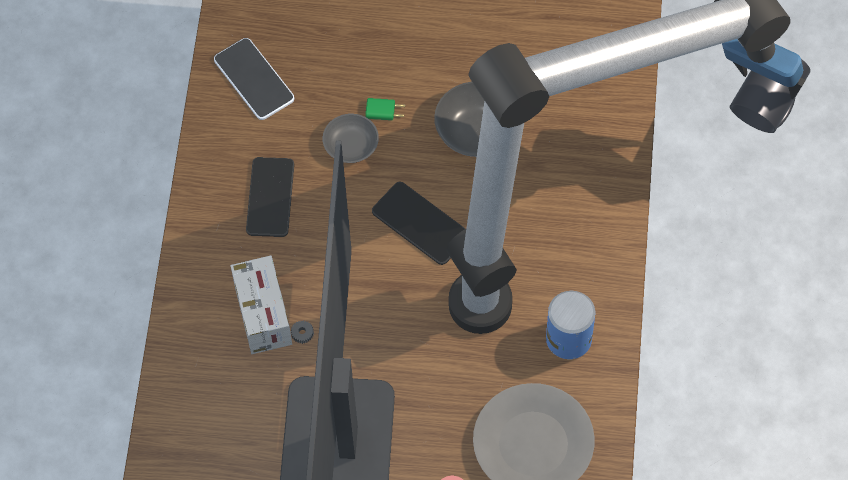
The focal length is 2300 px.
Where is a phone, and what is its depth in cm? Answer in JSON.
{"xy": [417, 221], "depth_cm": 380.2}
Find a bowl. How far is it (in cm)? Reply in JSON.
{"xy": [352, 137], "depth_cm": 387.8}
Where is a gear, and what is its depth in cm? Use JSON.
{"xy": [304, 336], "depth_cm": 370.9}
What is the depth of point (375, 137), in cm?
386.1
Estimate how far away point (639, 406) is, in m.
4.561
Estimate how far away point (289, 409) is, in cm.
365.4
